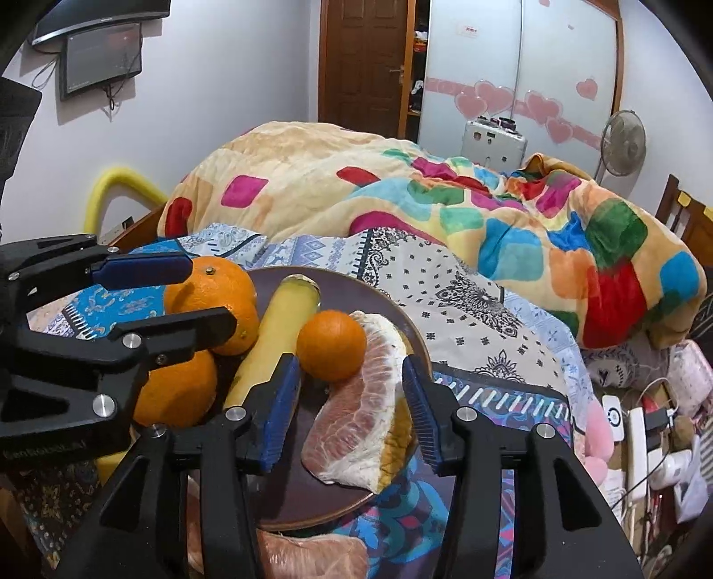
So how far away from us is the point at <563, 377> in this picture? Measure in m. 0.172m
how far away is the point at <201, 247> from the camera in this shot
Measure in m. 0.368m
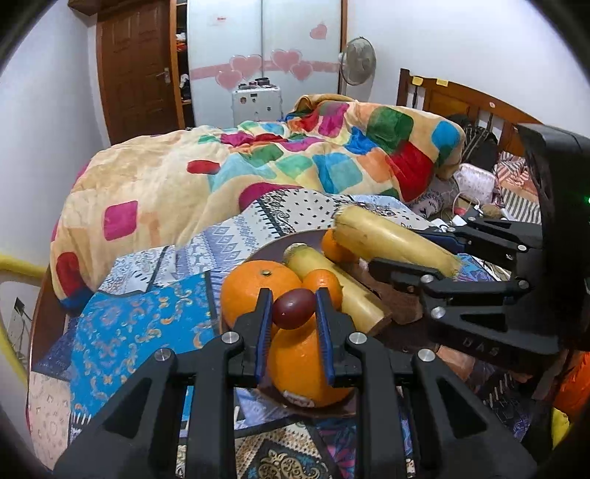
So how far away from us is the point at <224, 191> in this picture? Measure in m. 0.388m
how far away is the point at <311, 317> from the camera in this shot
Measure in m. 0.126m
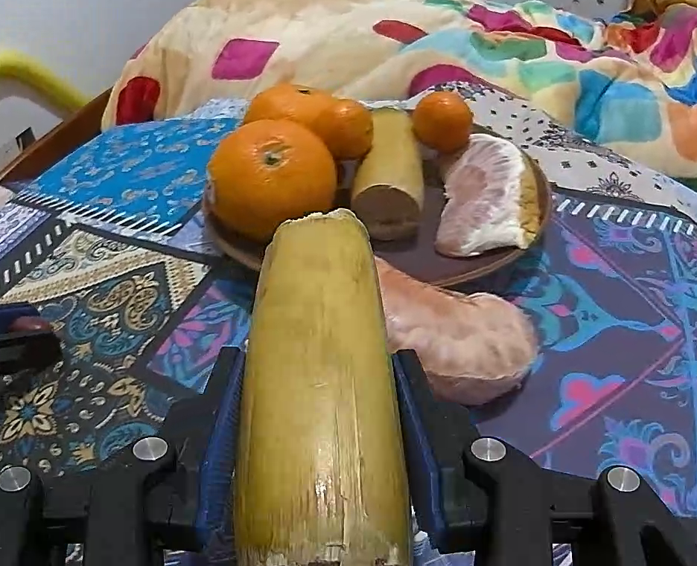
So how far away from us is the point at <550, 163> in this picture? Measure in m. 0.282m
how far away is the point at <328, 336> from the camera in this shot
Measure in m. 0.106m
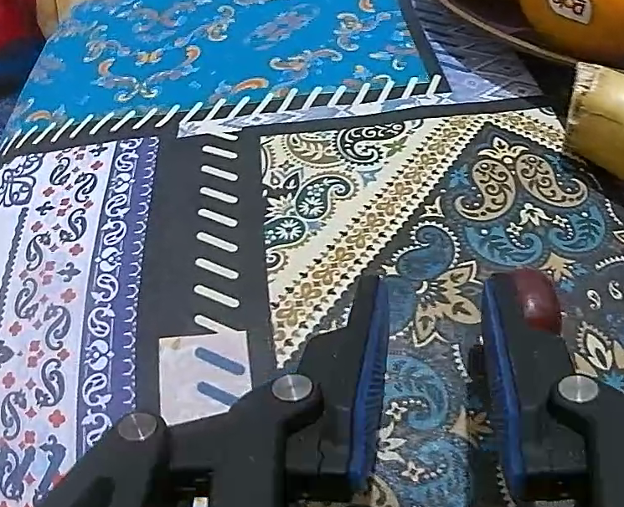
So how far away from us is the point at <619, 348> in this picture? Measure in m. 0.127m
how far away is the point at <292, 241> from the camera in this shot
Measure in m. 0.162m
